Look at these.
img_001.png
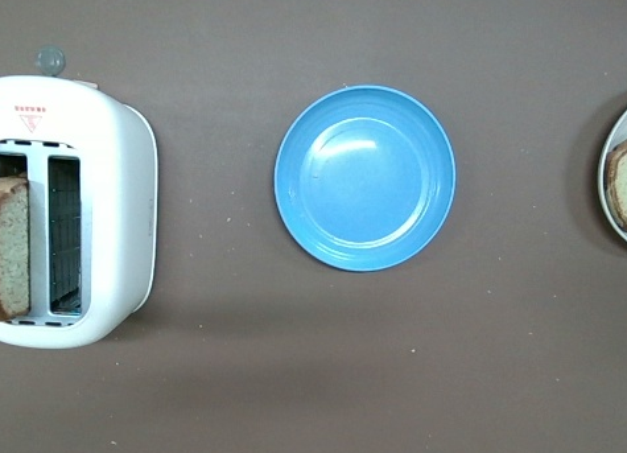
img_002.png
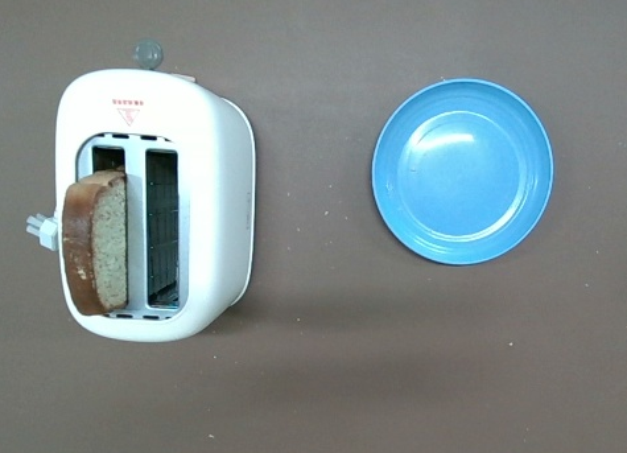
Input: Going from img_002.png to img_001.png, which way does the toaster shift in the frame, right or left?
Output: left
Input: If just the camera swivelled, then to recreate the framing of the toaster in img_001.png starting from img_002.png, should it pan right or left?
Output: right
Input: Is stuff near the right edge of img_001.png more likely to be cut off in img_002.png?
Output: yes
